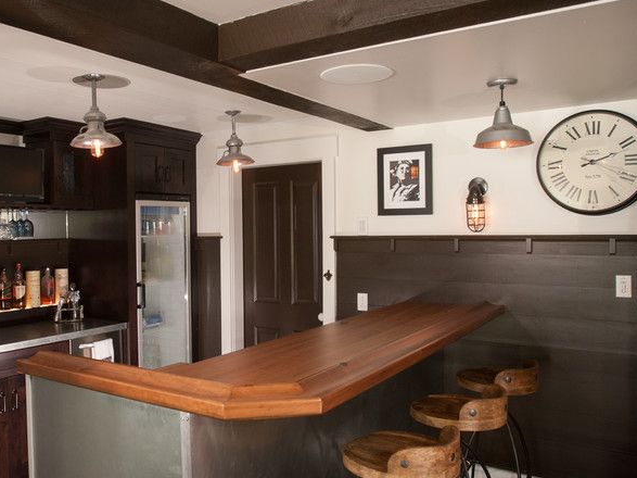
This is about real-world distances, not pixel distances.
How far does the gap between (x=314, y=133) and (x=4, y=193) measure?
2177mm

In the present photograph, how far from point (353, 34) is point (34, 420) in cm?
176

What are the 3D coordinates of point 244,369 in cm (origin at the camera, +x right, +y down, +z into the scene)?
(-25, 43, 197)

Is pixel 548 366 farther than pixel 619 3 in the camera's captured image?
Yes

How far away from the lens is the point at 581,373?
3.59 meters

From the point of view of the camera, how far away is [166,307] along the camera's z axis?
4.76m

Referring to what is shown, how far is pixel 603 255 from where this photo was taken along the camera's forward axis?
11.5ft

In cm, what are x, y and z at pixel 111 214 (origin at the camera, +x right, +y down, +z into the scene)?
(-152, -18, 425)

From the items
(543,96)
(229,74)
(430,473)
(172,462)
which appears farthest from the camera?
(543,96)

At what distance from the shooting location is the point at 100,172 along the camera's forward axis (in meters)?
4.30

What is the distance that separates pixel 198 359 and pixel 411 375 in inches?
82.2

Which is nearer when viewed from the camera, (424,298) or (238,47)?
(238,47)

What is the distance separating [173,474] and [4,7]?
1.42 meters

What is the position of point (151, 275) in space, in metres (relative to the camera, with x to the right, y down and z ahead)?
(-1.33, 0.29, 4.63)

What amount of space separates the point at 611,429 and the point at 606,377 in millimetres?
288

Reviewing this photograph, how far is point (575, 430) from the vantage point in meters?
3.61

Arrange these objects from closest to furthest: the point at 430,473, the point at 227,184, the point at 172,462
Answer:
the point at 172,462 → the point at 430,473 → the point at 227,184

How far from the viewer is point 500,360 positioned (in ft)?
12.4

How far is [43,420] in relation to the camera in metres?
2.04

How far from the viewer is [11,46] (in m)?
2.30

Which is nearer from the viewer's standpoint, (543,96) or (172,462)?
(172,462)

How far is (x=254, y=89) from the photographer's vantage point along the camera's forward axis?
9.13ft

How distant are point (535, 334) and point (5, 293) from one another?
3.47 metres
